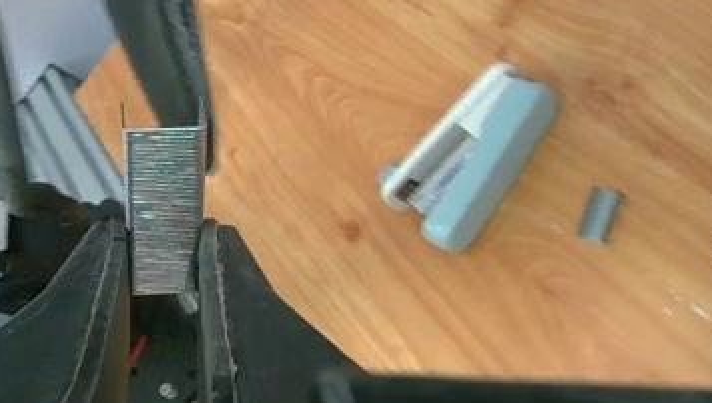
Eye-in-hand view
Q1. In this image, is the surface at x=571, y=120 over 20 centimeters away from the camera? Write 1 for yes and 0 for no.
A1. 1

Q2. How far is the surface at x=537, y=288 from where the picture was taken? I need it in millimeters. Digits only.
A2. 483

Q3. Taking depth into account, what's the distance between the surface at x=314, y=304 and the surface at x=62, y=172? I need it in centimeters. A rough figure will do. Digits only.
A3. 31

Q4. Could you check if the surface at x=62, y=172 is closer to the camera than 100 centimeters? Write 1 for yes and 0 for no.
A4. 1

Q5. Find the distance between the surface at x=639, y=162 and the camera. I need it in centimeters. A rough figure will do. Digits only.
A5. 48

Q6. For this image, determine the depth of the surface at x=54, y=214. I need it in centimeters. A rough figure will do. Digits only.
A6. 54

